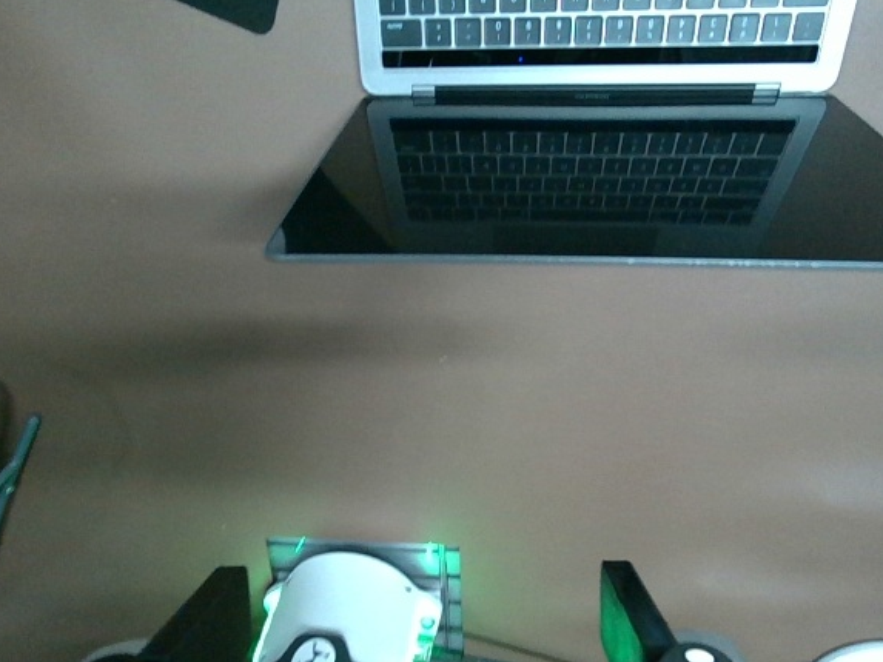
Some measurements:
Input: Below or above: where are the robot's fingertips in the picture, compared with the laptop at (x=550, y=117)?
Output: Below.
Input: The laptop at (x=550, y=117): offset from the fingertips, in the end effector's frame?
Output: 0.062 m to the right, 0.188 m up, 0.220 m forward.
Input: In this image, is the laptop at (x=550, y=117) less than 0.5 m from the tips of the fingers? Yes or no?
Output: Yes.
